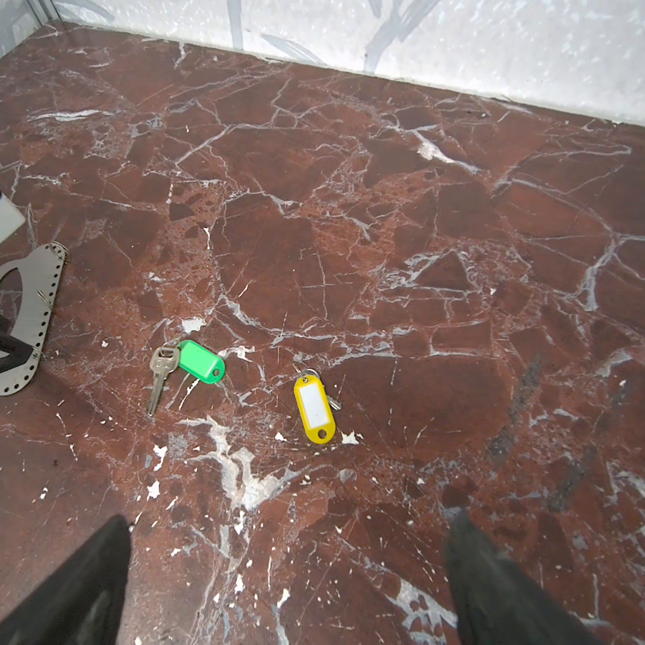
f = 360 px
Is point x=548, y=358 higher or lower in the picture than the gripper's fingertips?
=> higher
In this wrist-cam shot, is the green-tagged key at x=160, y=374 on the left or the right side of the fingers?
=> left
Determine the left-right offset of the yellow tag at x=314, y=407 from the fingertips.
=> right: 2.6 cm
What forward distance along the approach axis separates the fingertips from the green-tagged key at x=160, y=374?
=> about 18.6 cm
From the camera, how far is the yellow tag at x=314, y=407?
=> about 26.7 cm
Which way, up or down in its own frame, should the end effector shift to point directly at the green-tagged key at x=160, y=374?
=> down
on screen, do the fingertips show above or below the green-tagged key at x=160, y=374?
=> below
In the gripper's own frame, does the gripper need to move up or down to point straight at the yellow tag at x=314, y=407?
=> down
